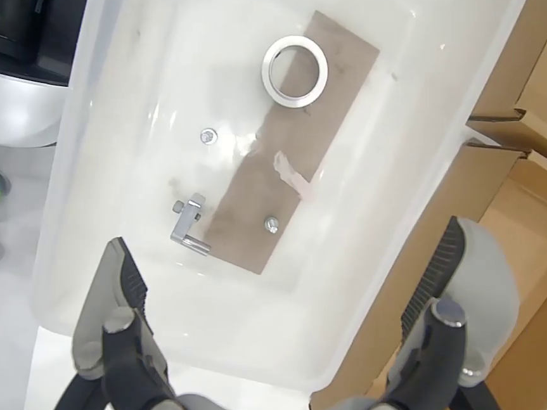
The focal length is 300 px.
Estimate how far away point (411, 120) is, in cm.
25.9
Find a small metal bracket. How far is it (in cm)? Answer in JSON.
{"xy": [189, 224], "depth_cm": 23.5}
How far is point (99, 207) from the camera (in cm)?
24.8
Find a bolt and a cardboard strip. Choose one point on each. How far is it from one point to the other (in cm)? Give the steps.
Bolt: at (272, 224), depth ~ 27.1 cm
Cardboard strip: at (347, 68), depth ~ 23.9 cm
Gap across the image ~ 13.7 cm
Depth gap = 27.1 - 23.9 = 3.2 cm
Distance = sqrt(gap across the image**2 + depth gap**2) = sqrt(13.7**2 + 3.2**2) = 14.1 cm
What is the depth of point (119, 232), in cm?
25.7
